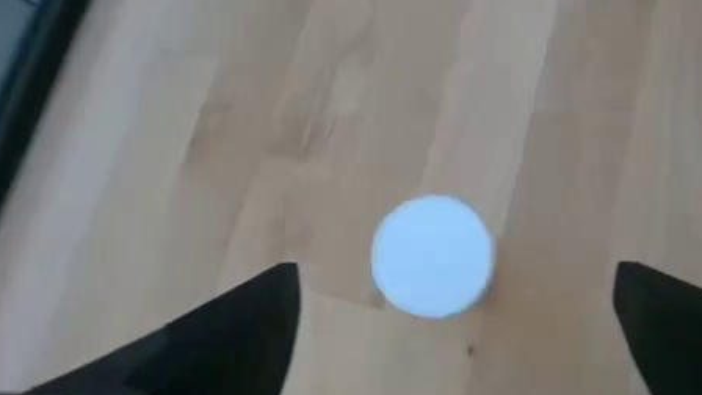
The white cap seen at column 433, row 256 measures 4.4 centimeters across.
